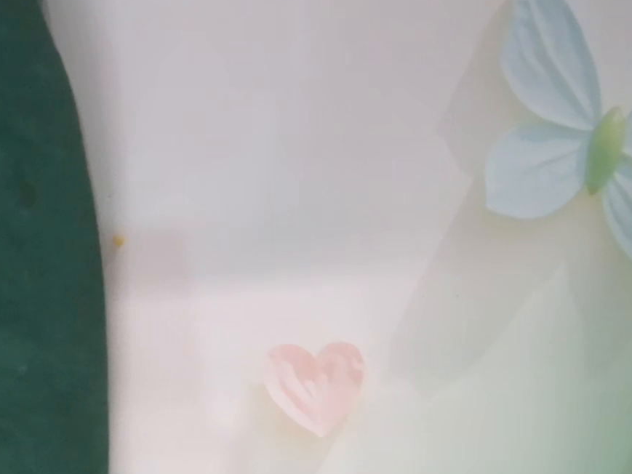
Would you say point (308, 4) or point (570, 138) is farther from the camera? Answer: point (570, 138)
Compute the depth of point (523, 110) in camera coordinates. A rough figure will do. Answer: about 22 cm
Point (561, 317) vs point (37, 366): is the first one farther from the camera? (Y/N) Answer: Y
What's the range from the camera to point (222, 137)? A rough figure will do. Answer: about 18 cm
